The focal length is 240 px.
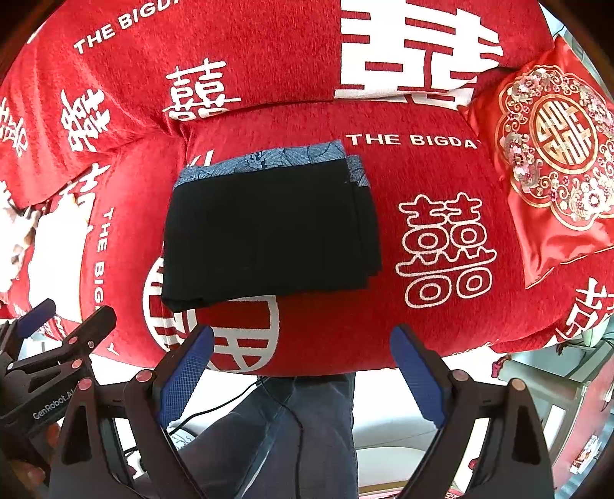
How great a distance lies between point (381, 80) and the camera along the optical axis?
1.080ft

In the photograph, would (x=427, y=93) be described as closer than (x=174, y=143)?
Yes

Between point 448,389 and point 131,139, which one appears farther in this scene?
point 131,139

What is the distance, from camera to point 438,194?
1.068 ft

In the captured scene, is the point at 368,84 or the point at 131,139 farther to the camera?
the point at 131,139

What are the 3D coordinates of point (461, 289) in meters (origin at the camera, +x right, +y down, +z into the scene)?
(0.246, 0.043, 0.302)

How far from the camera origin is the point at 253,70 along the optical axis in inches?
12.49

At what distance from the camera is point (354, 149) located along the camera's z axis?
36.1 cm

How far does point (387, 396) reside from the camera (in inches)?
29.18

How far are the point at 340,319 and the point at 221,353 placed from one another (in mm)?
198

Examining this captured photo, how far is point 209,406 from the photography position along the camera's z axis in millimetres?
809

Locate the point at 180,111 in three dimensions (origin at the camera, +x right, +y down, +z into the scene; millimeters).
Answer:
(-254, -316, 375)

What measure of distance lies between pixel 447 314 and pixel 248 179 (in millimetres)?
346

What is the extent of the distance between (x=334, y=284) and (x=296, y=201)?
0.351 feet

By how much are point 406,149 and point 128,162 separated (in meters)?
0.628

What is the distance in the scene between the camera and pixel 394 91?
0.343 m

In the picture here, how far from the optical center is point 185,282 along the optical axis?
28.2 centimetres

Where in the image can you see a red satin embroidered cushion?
[553, 161]
